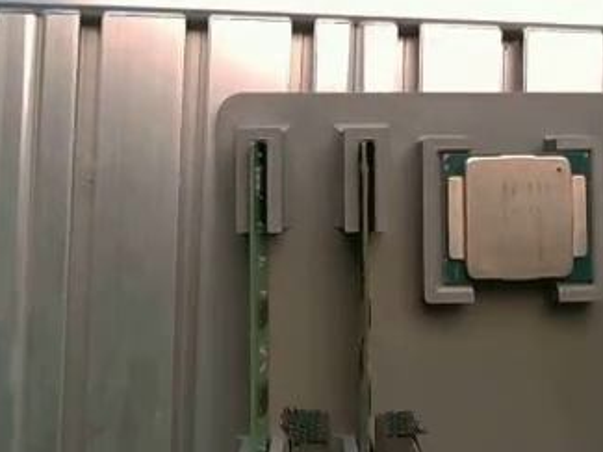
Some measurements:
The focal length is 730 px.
Measured point to point, the surface at 2,369 and the surface at 23,210 are 5.9 centimetres apart.
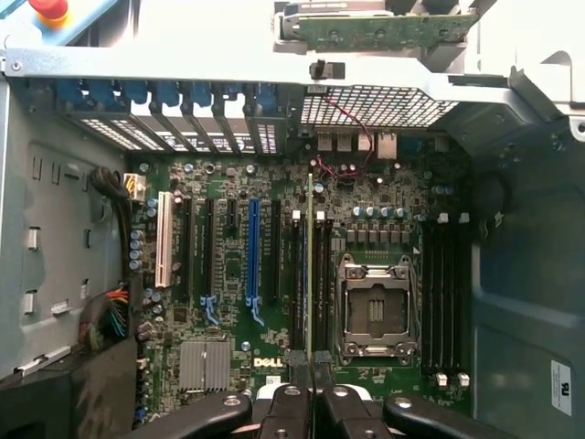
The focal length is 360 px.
Measured point to point, the surface at 327,198 and the surface at 18,369 are 26.0 centimetres apart.
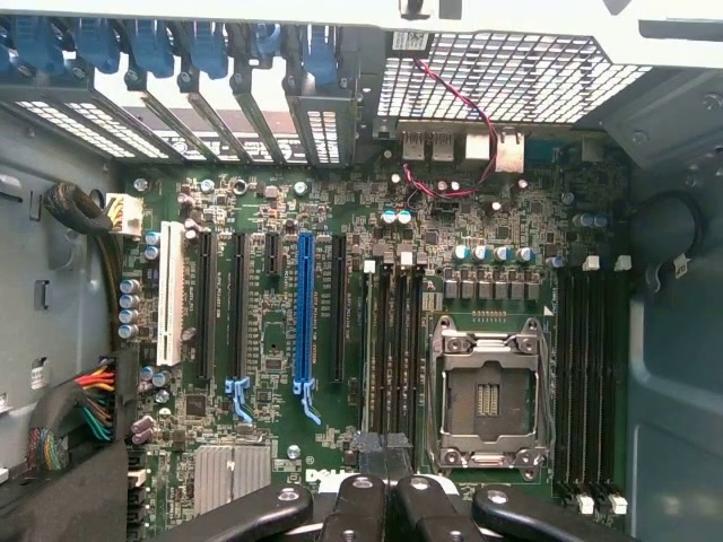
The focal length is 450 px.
Measured point to point, the surface at 194,44 and the CPU socket located at 486,391 are 24.2 centimetres apart.
